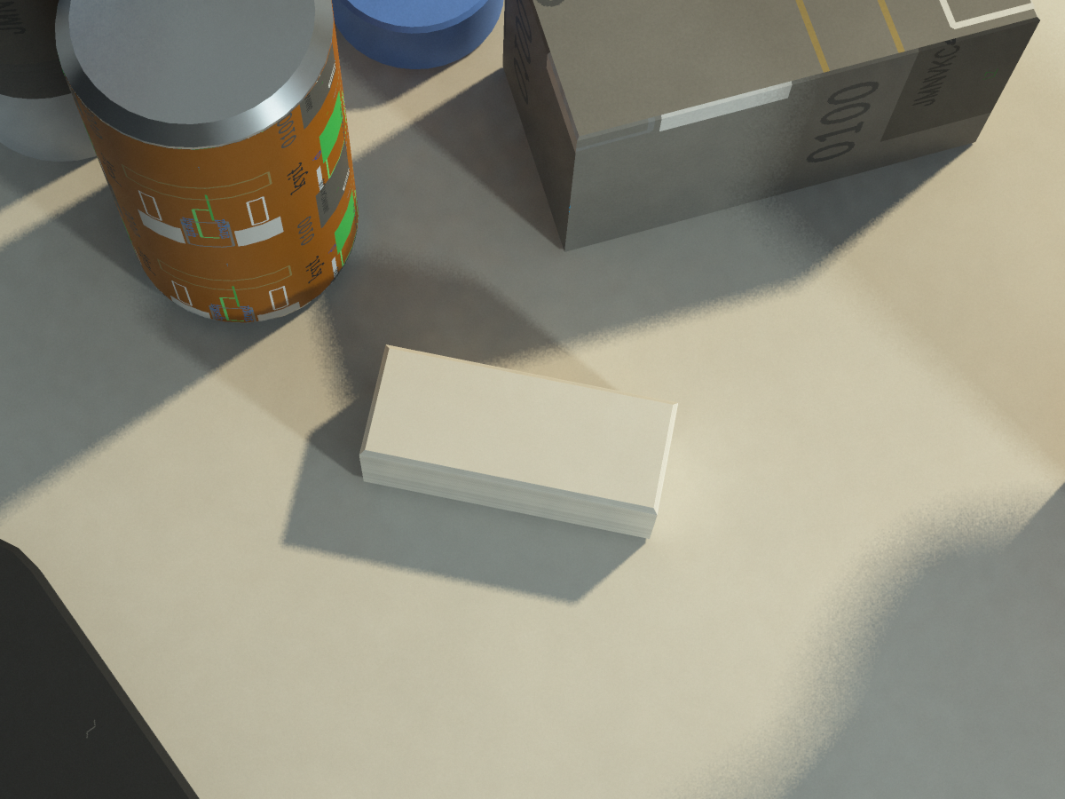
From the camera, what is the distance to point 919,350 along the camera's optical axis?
58.5 centimetres

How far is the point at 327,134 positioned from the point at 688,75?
0.097m

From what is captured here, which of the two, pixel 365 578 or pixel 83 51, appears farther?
pixel 365 578

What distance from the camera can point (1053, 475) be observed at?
1.881 ft

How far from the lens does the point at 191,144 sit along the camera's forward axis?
469 mm

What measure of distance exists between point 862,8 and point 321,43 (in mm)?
151

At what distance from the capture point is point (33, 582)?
54.4cm

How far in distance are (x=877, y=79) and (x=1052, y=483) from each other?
0.127 meters

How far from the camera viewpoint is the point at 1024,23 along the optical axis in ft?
1.759

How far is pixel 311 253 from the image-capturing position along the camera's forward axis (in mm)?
550

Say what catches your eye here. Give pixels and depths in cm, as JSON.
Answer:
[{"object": "can", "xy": [219, 144], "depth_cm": 46.9}]

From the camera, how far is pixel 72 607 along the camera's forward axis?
553 millimetres

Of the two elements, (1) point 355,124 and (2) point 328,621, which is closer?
(2) point 328,621

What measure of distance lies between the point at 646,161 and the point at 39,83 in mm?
167

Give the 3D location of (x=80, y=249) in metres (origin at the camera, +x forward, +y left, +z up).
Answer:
(0.587, 0.132, 0.044)

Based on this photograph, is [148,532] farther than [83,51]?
Yes

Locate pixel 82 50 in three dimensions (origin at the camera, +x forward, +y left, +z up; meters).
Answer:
(0.472, 0.105, 0.082)

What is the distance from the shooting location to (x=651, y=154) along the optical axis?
0.543 metres
